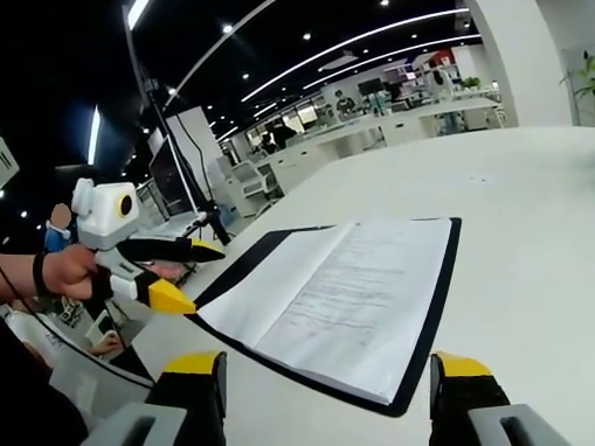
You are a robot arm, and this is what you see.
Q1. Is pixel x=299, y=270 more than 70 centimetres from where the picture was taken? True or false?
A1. false

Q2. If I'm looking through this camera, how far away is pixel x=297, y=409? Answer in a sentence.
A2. From the viewpoint of this photo, pixel x=297, y=409 is 18.9 centimetres away.

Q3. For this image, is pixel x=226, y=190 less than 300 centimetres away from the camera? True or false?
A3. false

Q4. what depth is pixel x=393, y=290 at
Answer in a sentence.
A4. Pixel x=393, y=290 appears at a camera distance of 27.0 centimetres.

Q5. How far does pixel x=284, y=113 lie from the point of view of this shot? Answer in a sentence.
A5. Pixel x=284, y=113 has a depth from the camera of 568.4 centimetres.

